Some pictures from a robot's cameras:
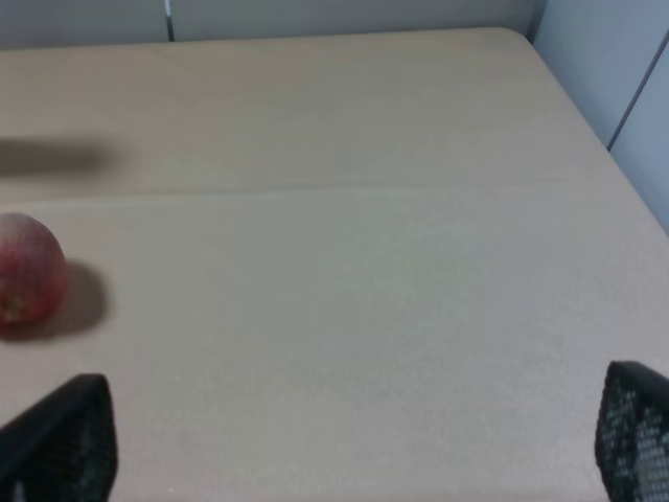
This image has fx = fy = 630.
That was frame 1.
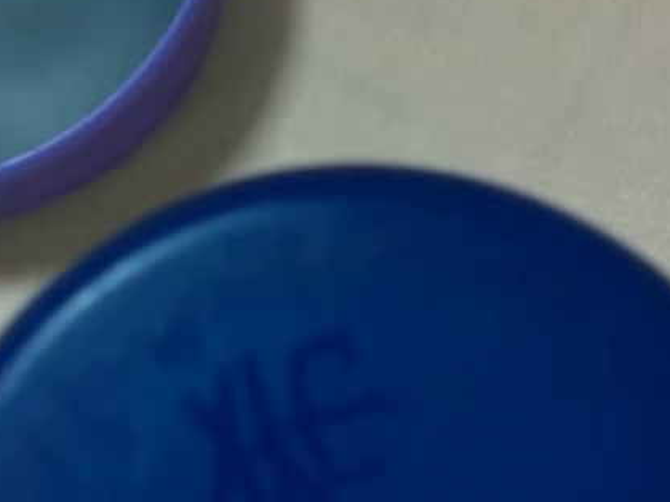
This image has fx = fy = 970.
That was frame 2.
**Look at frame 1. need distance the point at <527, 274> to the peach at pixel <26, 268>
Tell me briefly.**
About 13.7 inches apart.

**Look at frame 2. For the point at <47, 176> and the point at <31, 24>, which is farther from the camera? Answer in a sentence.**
That's the point at <31, 24>.

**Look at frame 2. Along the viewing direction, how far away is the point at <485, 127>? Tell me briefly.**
9.1 inches.

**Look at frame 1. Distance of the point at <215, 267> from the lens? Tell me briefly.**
Depth: 18.5 inches.

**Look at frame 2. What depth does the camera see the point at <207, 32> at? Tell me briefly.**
About 8.5 inches from the camera.

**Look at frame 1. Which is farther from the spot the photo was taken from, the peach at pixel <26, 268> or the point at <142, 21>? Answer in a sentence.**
The farther one is the point at <142, 21>.

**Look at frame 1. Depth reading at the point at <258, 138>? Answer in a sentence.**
It's about 22.3 inches away.

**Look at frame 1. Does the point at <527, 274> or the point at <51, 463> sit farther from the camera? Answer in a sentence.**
The point at <527, 274> is the farther one.

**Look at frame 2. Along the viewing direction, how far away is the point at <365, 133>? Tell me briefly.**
Looks like 9.0 inches.

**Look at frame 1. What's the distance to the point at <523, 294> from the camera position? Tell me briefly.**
Estimated at 18.7 inches.

